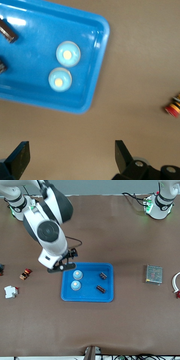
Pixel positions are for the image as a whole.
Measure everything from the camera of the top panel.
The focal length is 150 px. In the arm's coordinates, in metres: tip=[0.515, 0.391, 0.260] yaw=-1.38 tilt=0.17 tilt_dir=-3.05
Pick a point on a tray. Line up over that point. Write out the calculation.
Tray: pixel (32, 45)
Spot straight below the gripper: (78, 85)
Offset right in the image: about -0.122 m
Offset up in the image: about 0.113 m
Image right, in the arm's axes = (cos(yaw), sin(yaw)) = (cos(-1.38), sin(-1.38)) = (0.190, -0.982)
Image up, in the arm's axes = (-sin(yaw), cos(yaw)) = (0.982, 0.190)
Move = offset right * image right + offset up * image up = -0.122 * (0.190, -0.982) + 0.113 * (0.982, 0.190) = (0.088, 0.141) m
Target = tip + move = (0.515, 0.391) + (0.088, 0.141) = (0.603, 0.532) m
Distance to move = sqrt(0.088^2 + 0.141^2) = 0.166 m
Lined up before moving (within 0.02 m)? 0.166 >= 0.02, so no
